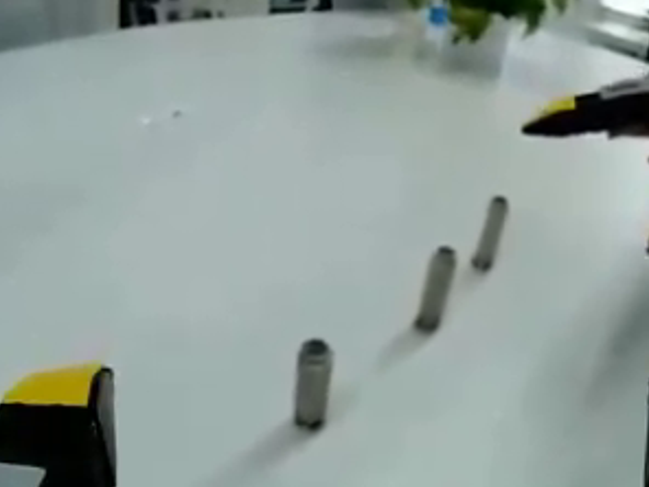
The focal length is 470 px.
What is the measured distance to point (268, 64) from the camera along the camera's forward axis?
0.779 meters

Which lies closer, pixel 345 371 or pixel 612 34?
pixel 345 371

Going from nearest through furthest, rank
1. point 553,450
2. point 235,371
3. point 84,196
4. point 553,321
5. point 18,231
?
point 553,450 < point 235,371 < point 553,321 < point 18,231 < point 84,196

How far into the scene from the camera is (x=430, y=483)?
197 mm

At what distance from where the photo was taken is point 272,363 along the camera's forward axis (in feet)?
0.840

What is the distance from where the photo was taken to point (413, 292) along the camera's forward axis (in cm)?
31.3

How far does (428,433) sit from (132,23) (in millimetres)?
3090

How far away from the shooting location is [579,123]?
0.287m

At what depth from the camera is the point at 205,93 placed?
0.625m

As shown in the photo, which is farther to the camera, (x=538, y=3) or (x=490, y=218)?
(x=538, y=3)

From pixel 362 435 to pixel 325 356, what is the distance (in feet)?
0.190

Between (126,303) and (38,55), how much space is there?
2.591 feet

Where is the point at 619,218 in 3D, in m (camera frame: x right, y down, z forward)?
(0.300, -0.016, 0.409)

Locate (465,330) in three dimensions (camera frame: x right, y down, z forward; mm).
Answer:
(88, 57, 284)

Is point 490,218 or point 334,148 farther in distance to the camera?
point 334,148

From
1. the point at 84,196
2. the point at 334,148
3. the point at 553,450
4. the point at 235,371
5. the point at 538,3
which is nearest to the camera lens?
the point at 553,450

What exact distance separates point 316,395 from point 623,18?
4942 millimetres

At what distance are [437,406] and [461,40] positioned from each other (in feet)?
2.637

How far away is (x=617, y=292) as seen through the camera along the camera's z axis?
0.313 meters

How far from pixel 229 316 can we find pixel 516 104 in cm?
63.3

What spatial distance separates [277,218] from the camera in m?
0.378

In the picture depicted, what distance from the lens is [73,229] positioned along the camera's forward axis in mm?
336

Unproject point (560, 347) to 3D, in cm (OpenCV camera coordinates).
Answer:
(14.8, 7.3, 26.8)
